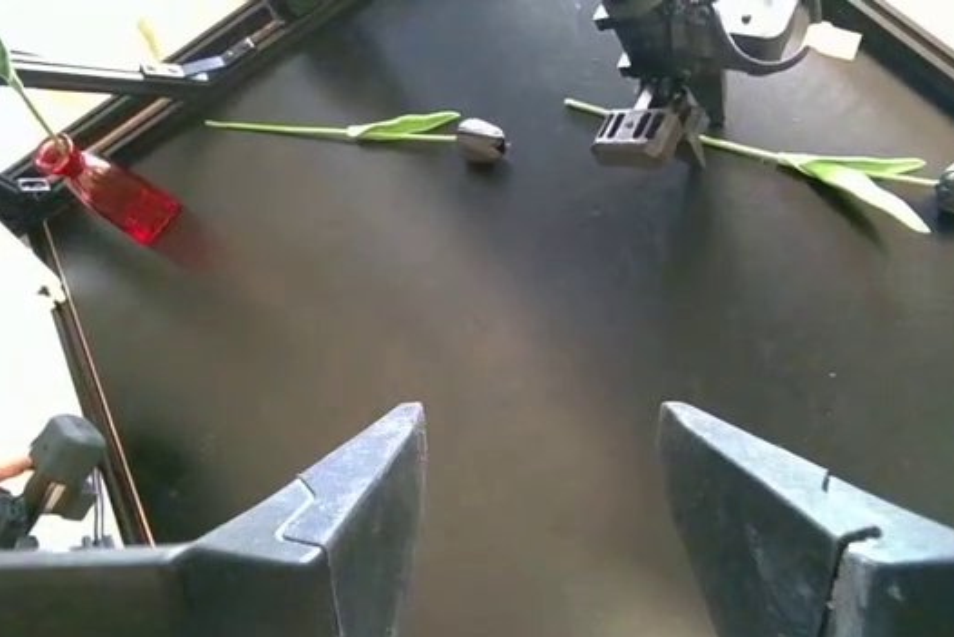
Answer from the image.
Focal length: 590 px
Exceeds 8 centimetres in width: the small red vase @ (111, 189)? Yes or no?
no
